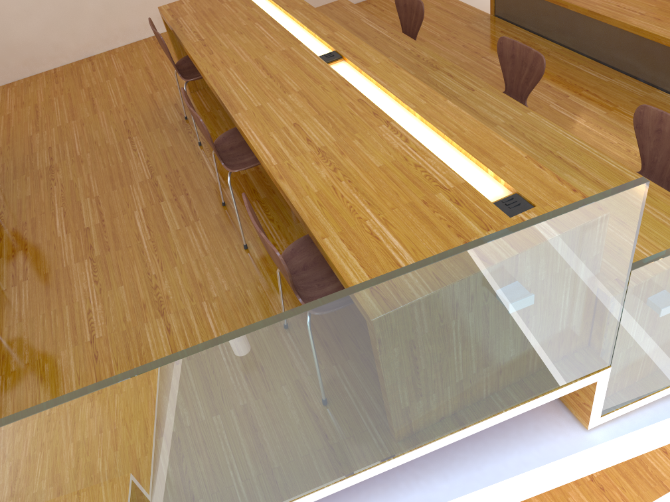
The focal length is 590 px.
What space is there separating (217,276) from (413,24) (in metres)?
2.28

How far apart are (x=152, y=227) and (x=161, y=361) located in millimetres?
1865

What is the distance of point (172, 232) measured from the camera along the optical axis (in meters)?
3.00

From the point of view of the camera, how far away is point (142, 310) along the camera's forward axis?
8.54 ft

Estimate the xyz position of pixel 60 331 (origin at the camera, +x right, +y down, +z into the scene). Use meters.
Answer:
(-1.21, 0.35, 2.60)

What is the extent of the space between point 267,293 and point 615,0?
330 cm

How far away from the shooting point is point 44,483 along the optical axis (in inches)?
55.7

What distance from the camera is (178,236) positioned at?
296 cm

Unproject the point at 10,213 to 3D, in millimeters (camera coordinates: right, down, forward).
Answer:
(-1887, -216, 3418)

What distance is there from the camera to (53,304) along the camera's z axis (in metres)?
2.74

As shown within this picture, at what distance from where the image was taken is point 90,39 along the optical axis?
16.7ft

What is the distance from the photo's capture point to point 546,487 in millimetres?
2272

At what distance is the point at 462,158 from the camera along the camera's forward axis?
6.64 ft

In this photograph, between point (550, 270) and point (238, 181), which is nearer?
point (550, 270)

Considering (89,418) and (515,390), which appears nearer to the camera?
(89,418)

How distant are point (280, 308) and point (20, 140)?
2786 millimetres

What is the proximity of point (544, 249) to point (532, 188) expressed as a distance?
0.36m

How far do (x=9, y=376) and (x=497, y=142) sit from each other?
2153 millimetres

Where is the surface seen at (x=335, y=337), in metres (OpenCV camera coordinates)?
(0.00, 0.21, 1.45)

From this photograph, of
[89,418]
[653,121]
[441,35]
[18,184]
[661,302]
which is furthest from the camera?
[441,35]

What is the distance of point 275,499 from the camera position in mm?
1795

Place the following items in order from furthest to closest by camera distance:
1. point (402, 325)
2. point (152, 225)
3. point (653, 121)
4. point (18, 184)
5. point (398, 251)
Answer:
point (18, 184) > point (152, 225) > point (653, 121) > point (398, 251) > point (402, 325)

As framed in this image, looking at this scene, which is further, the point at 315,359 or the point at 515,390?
the point at 515,390
